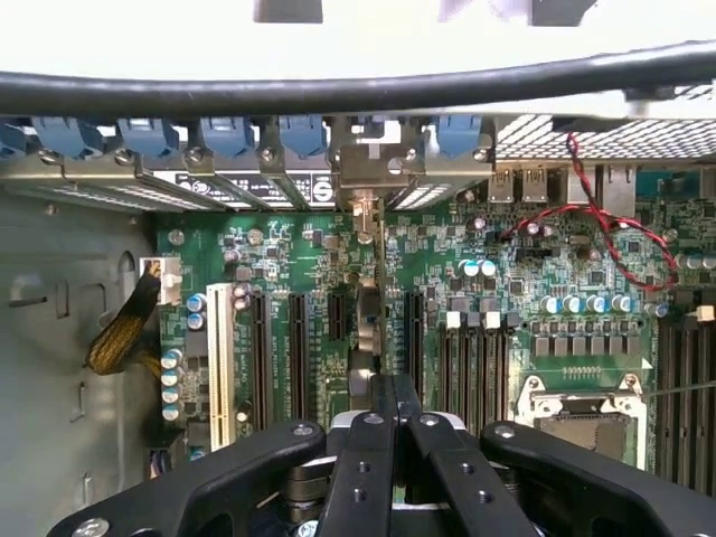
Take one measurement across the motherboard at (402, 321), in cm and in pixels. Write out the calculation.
Actual size ≈ 27.7 cm
Edges: (161, 321), (667, 321)
Size in the image = 667 − 161 = 506 px
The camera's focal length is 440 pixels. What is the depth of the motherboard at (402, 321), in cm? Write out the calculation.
Distance from the camera = focal length × actual size / size in the image = 440 × 27.7 / 506 = 24.1 cm
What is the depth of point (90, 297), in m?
0.186
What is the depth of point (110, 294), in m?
0.201
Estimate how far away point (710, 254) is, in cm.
24.1
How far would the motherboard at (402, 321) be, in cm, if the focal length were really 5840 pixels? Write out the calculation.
Distance from the camera = focal length × actual size / size in the image = 5840 × 27.7 / 506 = 319.7 cm
